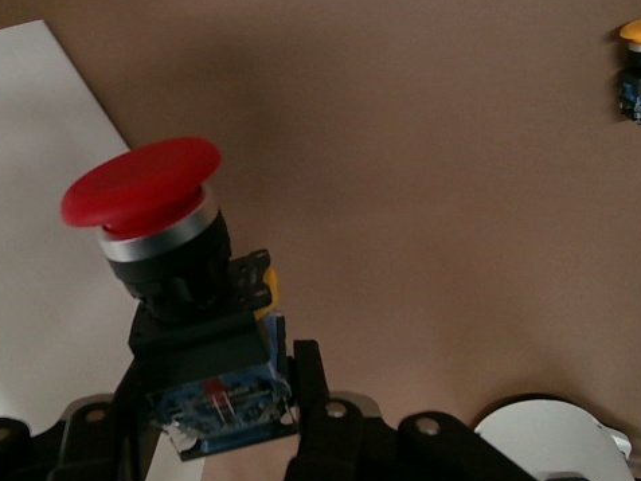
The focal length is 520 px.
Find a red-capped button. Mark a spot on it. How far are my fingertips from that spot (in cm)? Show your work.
Where the fingertips would meet: pixel (228, 367), depth ≈ 16.4 cm
Red-capped button: pixel (144, 190), depth ≈ 11.2 cm
Ahead = object depth - fingertip depth = 11.2 - 16.4 = -5.2 cm
Right of the fingertips ≈ -1.4 cm
Down from the fingertips ≈ -5.7 cm
Distance = √(ahead² + right² + down²) = √((-5.2)² + (-1.4)² + (-5.7)²) = 7.8 cm
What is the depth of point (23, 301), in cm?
30.0
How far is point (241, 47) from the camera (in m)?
0.453
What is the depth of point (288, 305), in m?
0.558
